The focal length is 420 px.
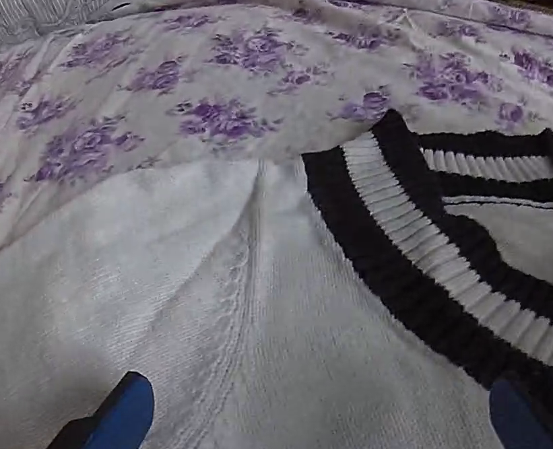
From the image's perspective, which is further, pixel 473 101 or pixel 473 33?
pixel 473 33

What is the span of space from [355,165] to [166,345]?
13.9 centimetres

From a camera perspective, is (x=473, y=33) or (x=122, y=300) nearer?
(x=122, y=300)

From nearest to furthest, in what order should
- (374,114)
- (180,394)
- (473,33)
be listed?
(180,394) < (374,114) < (473,33)

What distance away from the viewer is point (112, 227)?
18.3cm

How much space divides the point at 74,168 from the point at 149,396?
17.5cm

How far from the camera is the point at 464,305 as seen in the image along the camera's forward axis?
0.155 m

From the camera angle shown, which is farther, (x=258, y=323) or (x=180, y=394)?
(x=258, y=323)

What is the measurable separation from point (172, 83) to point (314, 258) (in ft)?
0.624

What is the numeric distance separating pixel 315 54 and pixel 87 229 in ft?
0.759

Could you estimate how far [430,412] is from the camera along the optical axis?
126 millimetres

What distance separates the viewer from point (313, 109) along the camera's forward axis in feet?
0.909

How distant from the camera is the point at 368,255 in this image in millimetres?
180

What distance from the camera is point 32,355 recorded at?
0.140 metres

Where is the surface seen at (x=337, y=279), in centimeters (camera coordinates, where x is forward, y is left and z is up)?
(17.1, -2.5, -2.3)

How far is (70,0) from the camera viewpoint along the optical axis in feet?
1.575

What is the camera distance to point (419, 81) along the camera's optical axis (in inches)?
11.63

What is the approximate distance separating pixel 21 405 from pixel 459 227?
0.207 m

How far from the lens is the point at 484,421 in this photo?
12.0 cm

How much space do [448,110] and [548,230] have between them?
0.415 feet

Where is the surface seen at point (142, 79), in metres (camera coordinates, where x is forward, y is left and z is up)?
(0.301, 0.106, 0.115)

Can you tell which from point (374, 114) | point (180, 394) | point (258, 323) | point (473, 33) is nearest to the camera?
point (180, 394)

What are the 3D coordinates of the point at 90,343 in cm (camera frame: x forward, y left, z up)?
(14.3, 7.2, -4.4)
